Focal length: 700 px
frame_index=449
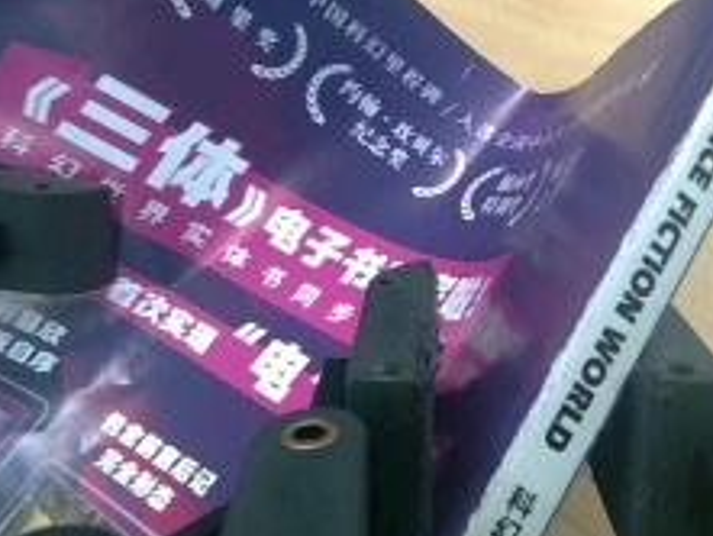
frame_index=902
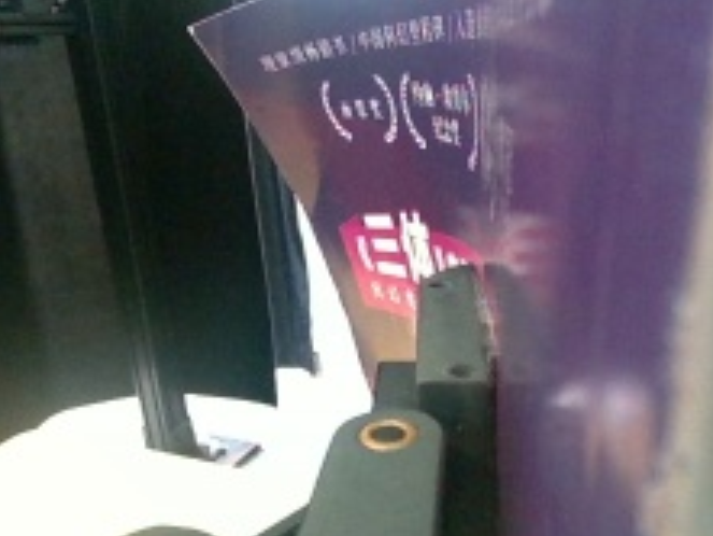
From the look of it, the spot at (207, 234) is 1618 millimeters from the camera.
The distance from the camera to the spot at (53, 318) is 1633 millimeters.
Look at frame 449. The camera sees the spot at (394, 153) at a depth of 190 millimeters.
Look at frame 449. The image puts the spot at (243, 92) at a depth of 185 millimeters.
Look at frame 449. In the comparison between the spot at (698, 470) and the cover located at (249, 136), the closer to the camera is the spot at (698, 470).
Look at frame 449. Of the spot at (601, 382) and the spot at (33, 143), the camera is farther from the spot at (33, 143).
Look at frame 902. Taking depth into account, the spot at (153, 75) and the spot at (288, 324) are 863 millimeters apart.
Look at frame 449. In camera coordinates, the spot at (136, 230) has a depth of 180 millimeters.
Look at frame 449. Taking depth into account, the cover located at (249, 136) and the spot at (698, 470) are 146 millimeters apart.
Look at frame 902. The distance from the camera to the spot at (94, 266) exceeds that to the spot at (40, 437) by 958 millimeters.
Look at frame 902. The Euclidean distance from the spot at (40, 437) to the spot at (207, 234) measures 914 millimeters.
